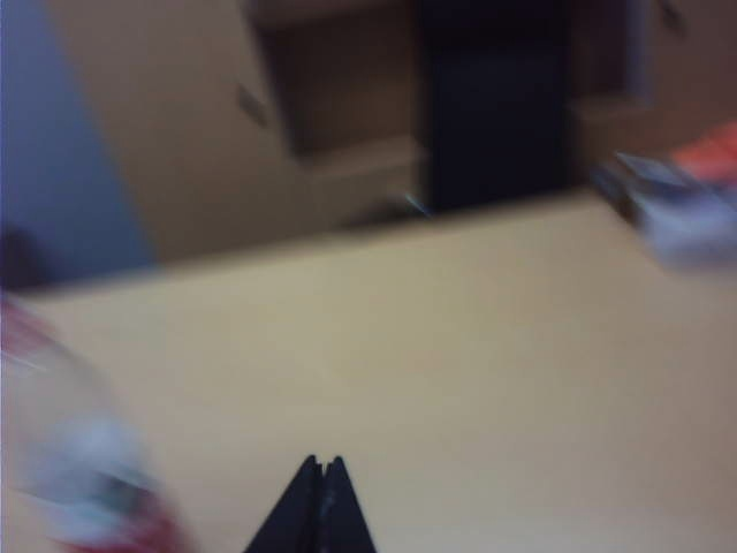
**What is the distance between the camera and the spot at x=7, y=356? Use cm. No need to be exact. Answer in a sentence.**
The spot at x=7, y=356 is at a depth of 29 centimeters.

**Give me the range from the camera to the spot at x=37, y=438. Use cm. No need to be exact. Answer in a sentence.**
The camera is separated from the spot at x=37, y=438 by 30 centimeters.

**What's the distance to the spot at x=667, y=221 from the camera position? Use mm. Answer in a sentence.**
From the viewpoint of this photo, the spot at x=667, y=221 is 647 millimeters away.

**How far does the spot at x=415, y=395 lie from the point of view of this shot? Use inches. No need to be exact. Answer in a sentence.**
Seen from the camera, the spot at x=415, y=395 lies at a depth of 20 inches.

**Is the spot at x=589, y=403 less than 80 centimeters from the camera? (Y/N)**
Y

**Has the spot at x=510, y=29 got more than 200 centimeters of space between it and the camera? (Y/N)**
N

